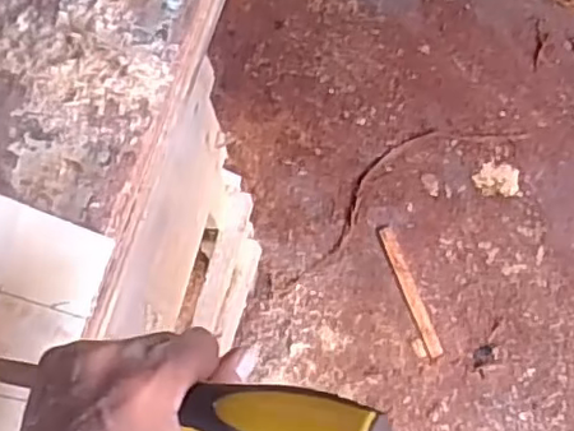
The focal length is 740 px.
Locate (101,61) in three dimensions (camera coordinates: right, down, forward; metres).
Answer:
(-0.127, -0.106, 0.521)

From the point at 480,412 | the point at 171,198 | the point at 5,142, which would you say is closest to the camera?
the point at 5,142

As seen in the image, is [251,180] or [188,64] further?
[251,180]

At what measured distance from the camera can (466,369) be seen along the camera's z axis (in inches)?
50.95

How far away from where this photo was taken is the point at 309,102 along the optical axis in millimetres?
1445

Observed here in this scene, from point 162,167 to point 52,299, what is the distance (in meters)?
0.135

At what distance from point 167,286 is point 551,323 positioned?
0.888 m

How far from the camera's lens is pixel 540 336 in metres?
1.301

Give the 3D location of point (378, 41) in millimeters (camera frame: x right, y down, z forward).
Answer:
(185, -352, 1480)

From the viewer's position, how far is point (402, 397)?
4.194 feet

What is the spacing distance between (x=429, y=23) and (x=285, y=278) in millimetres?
608

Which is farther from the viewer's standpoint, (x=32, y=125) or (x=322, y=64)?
(x=322, y=64)

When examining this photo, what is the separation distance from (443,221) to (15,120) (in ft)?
3.181

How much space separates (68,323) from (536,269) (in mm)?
1056

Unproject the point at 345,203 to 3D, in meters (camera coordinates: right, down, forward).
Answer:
(0.109, -0.023, 1.377)

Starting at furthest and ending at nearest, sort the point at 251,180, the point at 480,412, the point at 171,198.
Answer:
the point at 251,180 > the point at 480,412 > the point at 171,198

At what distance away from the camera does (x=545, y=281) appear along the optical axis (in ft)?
4.377

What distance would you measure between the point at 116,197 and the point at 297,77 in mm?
998

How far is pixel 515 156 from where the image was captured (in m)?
1.402

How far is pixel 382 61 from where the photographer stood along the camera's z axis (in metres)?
1.468

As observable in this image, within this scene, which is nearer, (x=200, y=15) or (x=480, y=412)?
(x=200, y=15)

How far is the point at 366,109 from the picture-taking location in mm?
1431

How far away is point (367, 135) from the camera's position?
4.640 ft
